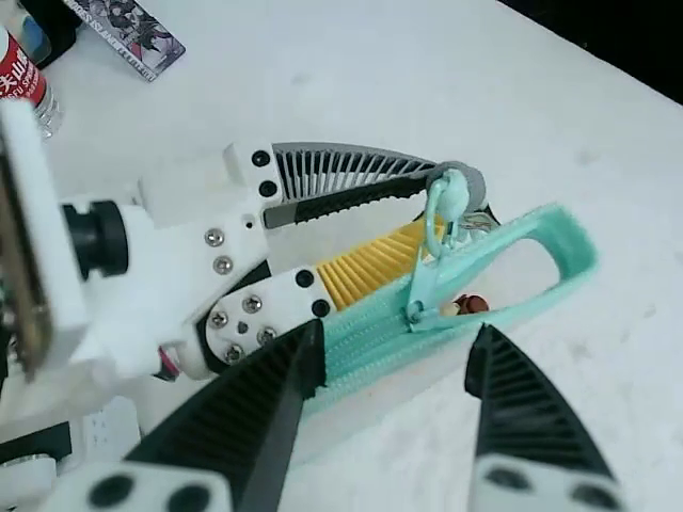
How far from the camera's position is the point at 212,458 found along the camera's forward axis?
8.2 cm

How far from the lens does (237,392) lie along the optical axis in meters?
0.10

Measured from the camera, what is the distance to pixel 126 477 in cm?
7.3

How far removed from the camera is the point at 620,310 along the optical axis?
356 mm

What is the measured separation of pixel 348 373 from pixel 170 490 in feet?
0.24

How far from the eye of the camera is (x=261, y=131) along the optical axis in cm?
42.2

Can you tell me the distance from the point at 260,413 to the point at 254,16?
47.1 centimetres

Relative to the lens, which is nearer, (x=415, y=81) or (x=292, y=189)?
(x=292, y=189)

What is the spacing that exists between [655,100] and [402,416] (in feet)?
1.17

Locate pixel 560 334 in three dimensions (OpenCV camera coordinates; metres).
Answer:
(0.152, 0.056, 0.350)

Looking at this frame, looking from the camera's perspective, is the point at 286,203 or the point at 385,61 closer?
the point at 286,203

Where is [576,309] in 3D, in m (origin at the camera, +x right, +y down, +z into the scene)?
(0.166, 0.039, 0.356)

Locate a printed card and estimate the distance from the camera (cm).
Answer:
(123,36), 43.5 cm

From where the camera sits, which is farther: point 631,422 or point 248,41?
point 248,41

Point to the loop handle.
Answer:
(560, 251)

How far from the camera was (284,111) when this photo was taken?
1.412 feet

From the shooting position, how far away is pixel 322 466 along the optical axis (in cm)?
31.7

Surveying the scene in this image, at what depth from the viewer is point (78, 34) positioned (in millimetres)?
469

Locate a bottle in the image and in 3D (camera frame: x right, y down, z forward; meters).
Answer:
[16,64], at (-0.260, -0.149, 0.371)

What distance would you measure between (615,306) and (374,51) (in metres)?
0.31

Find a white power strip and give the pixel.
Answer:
[97,428]
